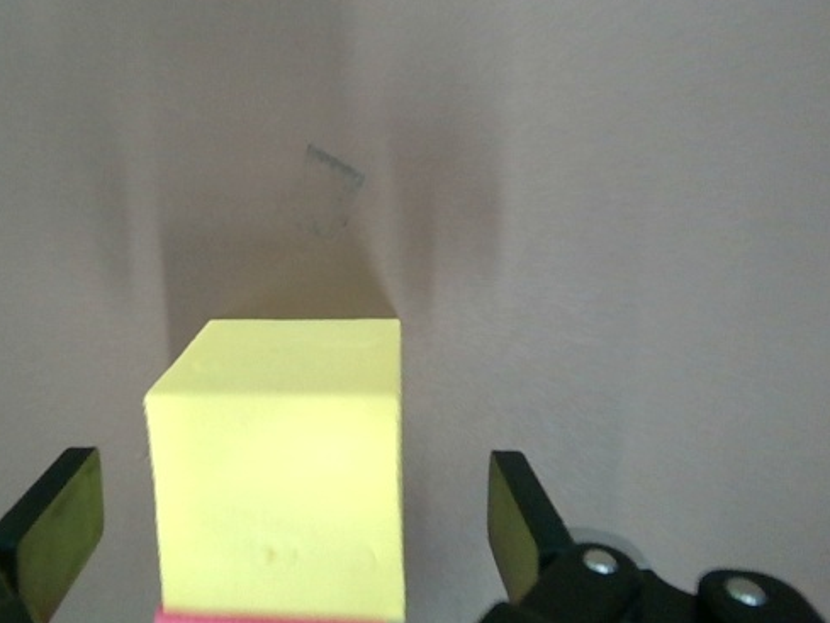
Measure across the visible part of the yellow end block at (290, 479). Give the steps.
Real span ≈ 5.8 cm
Endpoints: (153, 482), (401, 477)
Span in the image = √((401 − 153)² + (482 − 477)²) = 248 px
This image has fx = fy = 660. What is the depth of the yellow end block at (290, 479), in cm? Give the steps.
Distance = focal length × real span ÷ span in the image = 660 × 5.8 ÷ 248 = 15.4 cm
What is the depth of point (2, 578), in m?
0.10
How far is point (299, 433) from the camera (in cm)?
14.8
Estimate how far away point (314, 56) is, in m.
0.20
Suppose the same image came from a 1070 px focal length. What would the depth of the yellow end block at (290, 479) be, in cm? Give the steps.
Distance = focal length × real span ÷ span in the image = 1070 × 5.8 ÷ 248 = 25.0 cm
